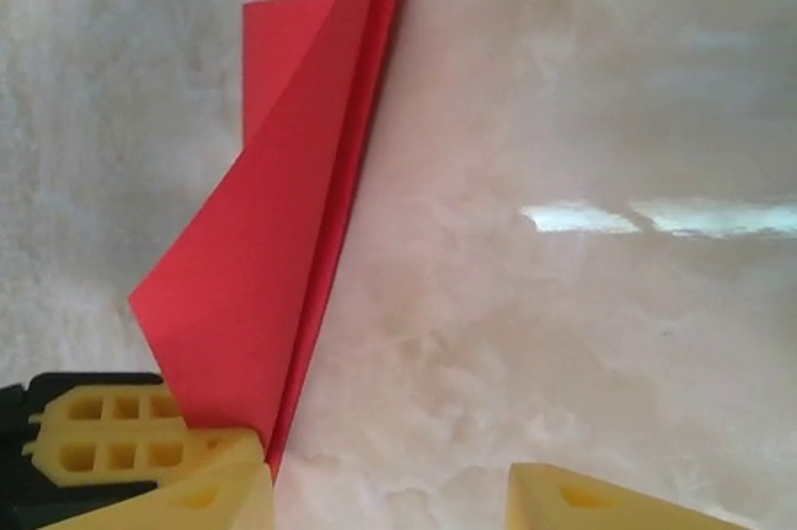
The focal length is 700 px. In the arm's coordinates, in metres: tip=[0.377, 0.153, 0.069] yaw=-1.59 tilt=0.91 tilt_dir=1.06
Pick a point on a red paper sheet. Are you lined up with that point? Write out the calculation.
Red paper sheet: at (228, 310)
Spot straight below the gripper: (624, 403)
Error right in the picture ≈ -0.086 m
Error up in the picture ≈ 0.011 m
Picture right, in the arm's axes = (cos(yaw), sin(yaw)) = (cos(-1.59), sin(-1.59)) = (-0.019, -1.000)
Picture up, in the arm's axes = (-sin(yaw), cos(yaw)) = (1.000, -0.019)
Move = error right * picture right + error up * picture up = -0.086 * (-0.019, -1.000) + 0.011 * (1.000, -0.019) = (0.013, 0.086) m
New position = tip + move = (0.377, 0.153) + (0.013, 0.086) = (0.390, 0.239) m
Length of the move = sqrt(0.013^2 + 0.086^2) = 0.087 m
Lined up (within 0.02 m)? 0.087 >= 0.02, so no
